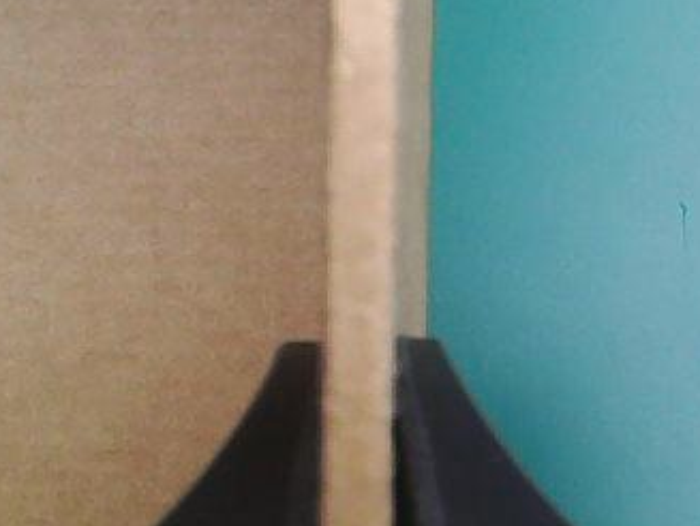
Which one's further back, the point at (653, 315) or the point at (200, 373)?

point at (653, 315)

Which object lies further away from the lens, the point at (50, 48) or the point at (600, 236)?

point at (600, 236)

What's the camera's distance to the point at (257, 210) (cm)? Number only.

19.2

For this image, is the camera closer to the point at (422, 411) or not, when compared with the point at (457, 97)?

Yes

